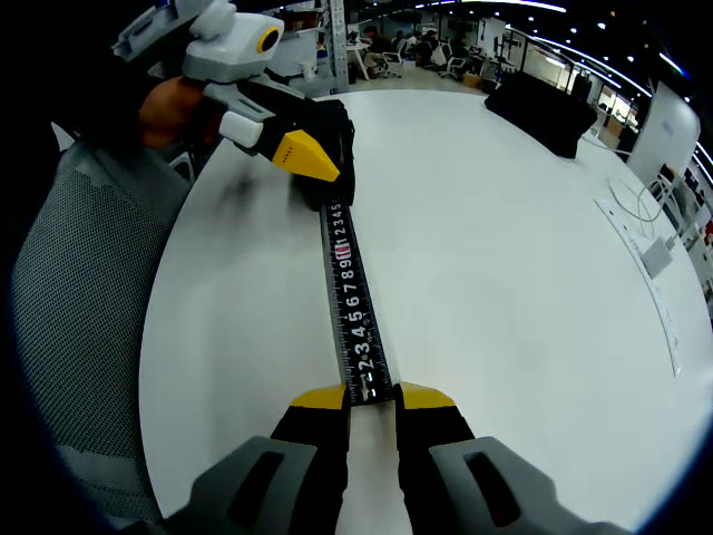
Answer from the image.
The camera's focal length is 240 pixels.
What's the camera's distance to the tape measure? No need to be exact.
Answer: 12 centimeters
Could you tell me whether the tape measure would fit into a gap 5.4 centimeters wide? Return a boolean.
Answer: True
